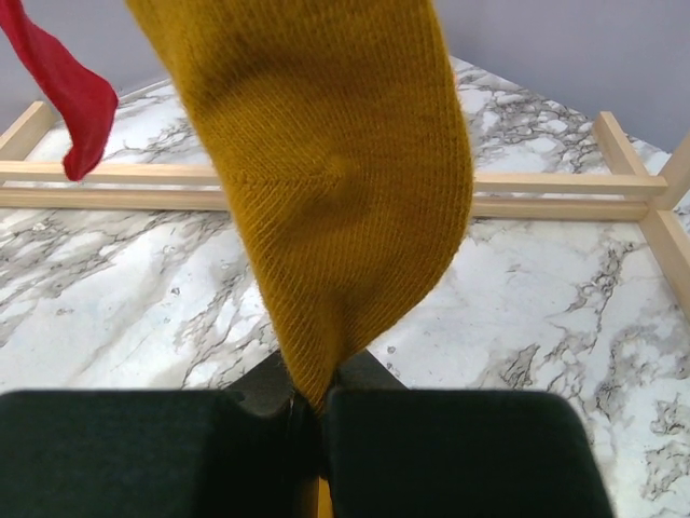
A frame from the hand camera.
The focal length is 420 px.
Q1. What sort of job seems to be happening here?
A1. Handling laundry

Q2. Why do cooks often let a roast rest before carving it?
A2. Resting helps the meat keep more of its juices when it is cut.

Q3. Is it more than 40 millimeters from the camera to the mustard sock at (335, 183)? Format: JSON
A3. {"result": true}

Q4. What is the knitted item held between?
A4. The two dark gripper fingers

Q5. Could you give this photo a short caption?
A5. Gripper holding a mustard knit sock

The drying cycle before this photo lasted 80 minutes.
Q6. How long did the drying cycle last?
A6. 80 minutes

